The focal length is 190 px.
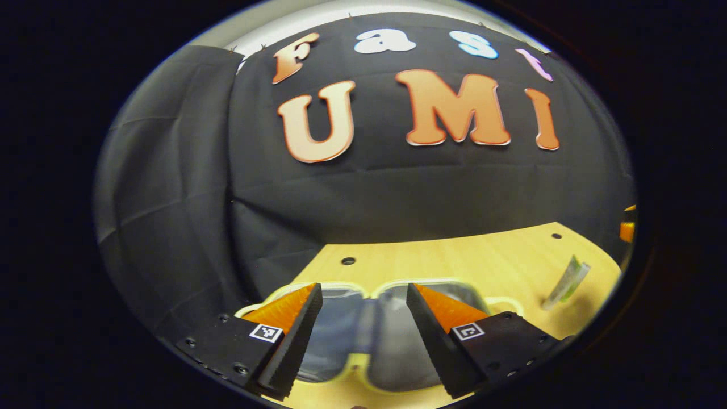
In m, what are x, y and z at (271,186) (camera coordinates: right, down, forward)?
(-0.376, -0.100, 0.677)

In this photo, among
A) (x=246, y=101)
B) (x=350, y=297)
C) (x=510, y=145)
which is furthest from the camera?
(x=246, y=101)

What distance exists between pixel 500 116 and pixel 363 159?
53.6 cm

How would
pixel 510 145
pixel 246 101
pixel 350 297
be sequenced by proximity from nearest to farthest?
pixel 350 297 → pixel 510 145 → pixel 246 101

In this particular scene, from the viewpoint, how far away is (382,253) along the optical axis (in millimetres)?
657

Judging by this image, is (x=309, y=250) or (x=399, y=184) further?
(x=309, y=250)

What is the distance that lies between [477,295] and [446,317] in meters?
0.284

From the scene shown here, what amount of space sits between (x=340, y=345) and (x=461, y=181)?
0.629 metres

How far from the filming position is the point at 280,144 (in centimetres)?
60.8

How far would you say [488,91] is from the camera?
1.257ft

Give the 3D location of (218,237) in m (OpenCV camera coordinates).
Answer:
(-0.624, 0.143, 0.596)

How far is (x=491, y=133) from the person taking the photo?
45.7cm

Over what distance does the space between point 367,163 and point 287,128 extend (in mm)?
343

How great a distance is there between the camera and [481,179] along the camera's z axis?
0.539 metres

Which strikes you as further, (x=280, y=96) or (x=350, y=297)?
(x=280, y=96)

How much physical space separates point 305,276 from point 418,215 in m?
0.468

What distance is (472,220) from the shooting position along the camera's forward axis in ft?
2.012

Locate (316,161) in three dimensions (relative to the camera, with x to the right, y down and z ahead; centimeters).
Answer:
(-16.6, -18.8, 61.4)

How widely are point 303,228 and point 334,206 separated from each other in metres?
0.193

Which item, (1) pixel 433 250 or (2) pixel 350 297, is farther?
(1) pixel 433 250

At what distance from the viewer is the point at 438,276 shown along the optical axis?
0.467 meters

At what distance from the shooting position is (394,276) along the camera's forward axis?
50.9 centimetres

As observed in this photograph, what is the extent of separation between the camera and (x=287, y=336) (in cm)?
6.5
